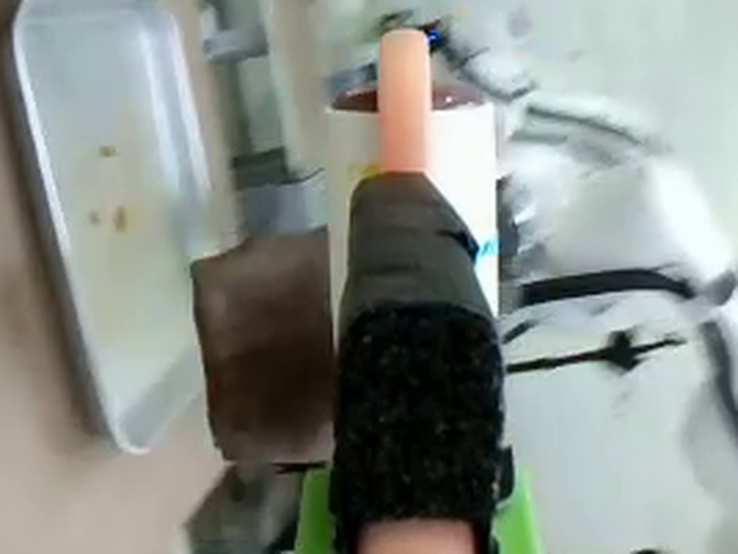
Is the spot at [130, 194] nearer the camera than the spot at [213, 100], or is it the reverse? spot at [130, 194]
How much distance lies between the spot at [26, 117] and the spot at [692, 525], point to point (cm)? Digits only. 369.1
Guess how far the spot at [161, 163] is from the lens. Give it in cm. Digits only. 91.7
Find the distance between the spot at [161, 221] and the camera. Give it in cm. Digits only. 90.5
